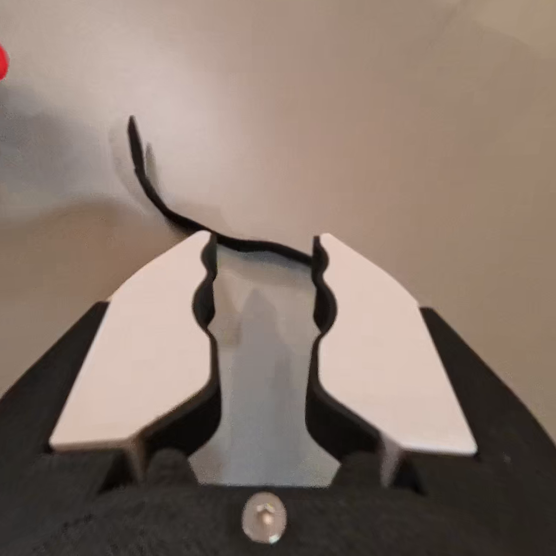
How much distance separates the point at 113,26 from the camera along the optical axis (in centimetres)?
24.2

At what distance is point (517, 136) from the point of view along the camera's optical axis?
20.3cm

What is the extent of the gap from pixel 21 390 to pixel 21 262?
0.561ft

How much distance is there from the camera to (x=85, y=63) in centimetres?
23.7

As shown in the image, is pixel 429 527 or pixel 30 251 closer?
pixel 429 527

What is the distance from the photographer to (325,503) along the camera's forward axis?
0.178ft

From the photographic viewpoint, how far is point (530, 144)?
0.20 meters

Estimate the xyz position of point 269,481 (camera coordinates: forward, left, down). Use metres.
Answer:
(0.174, 0.004, 0.091)

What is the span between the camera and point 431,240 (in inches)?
7.65

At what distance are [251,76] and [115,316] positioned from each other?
192mm

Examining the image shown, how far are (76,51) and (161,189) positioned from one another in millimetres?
125

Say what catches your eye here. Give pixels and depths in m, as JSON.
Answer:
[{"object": "black strap", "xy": [245, 246], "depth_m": 0.195}]

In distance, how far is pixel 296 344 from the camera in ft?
0.61

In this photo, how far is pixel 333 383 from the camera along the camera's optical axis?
7.6cm

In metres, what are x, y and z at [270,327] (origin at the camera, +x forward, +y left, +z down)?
(0.190, 0.004, 0.024)
